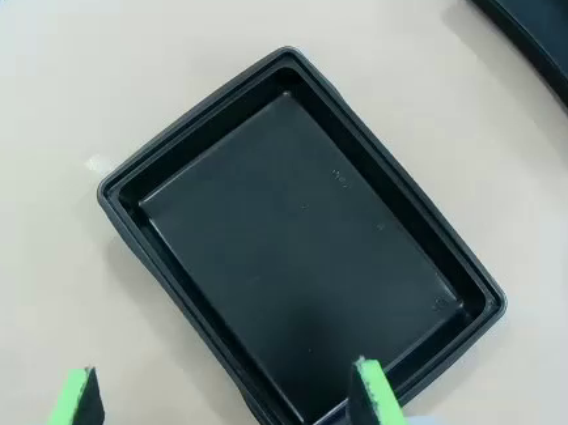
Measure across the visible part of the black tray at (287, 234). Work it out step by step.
Physical size ~ 13.3 cm
Opposite edges: (200, 333), (403, 173)
Apparent size = sqrt((403 - 200)**2 + (333 - 173)**2) = 258 px
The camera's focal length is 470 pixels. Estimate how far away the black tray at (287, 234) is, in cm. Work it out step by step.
Depth = focal length * physical size / apparent size = 470 * 13.3 / 258 = 24.2 cm
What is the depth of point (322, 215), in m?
0.26
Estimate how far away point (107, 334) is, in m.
0.27
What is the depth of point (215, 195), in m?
0.27
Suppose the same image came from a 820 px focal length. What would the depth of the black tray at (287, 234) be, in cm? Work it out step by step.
Depth = focal length * physical size / apparent size = 820 * 13.3 / 258 = 42.3 cm
